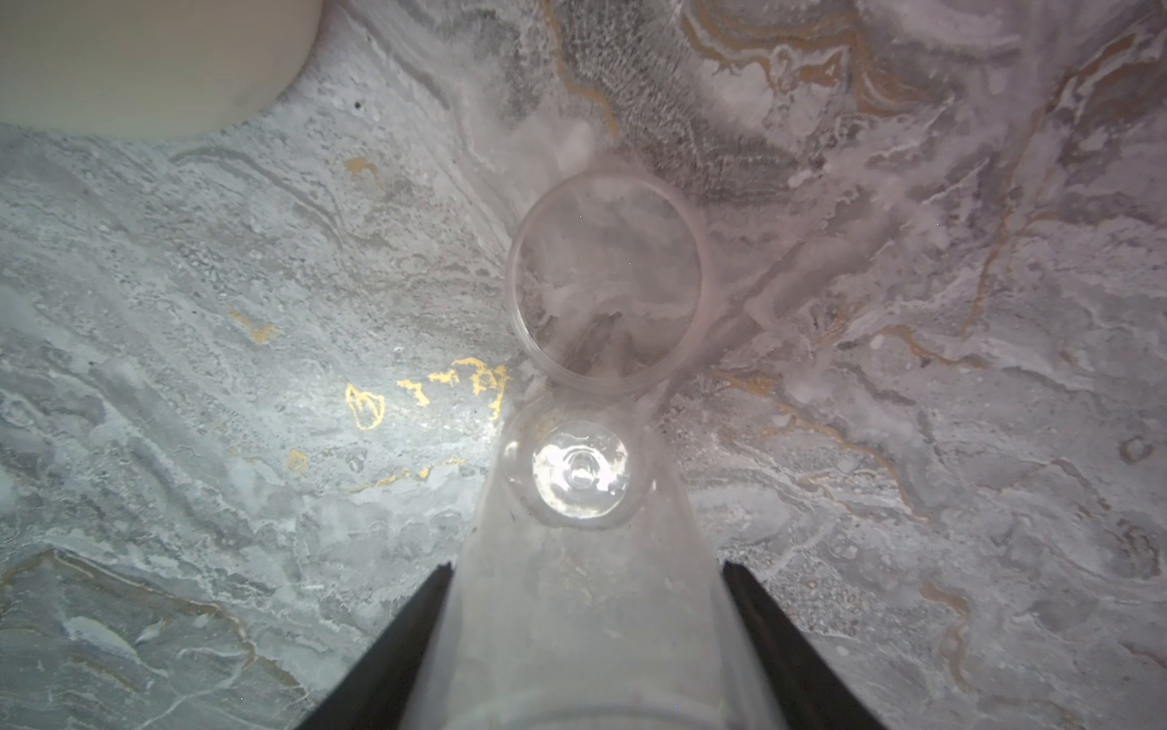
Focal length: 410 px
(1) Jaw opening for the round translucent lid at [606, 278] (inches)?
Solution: Just about 2.8 in.
